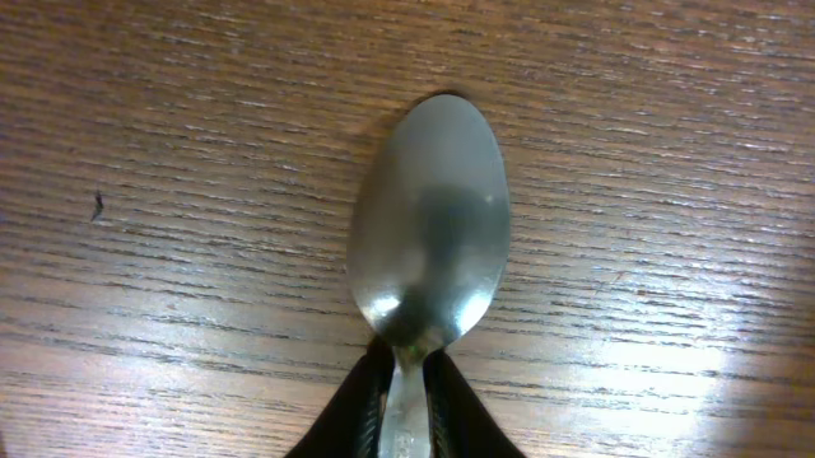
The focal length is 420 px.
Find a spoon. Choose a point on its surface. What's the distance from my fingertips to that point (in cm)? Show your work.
Where the fingertips would meet: pixel (404, 376), depth ≈ 9.5 cm
Spoon: pixel (428, 247), depth ≈ 8.0 cm
Ahead = object depth - fingertip depth = 8.0 - 9.5 = -1.5 cm
Right of the fingertips ≈ 0.5 cm
Down from the fingertips ≈ -3.0 cm
Distance = √(ahead² + right² + down²) = √((-1.5)² + 0.5² + (-3.0)²) = 3.4 cm
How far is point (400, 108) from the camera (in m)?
0.07
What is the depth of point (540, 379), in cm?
9.6
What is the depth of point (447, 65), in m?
0.07
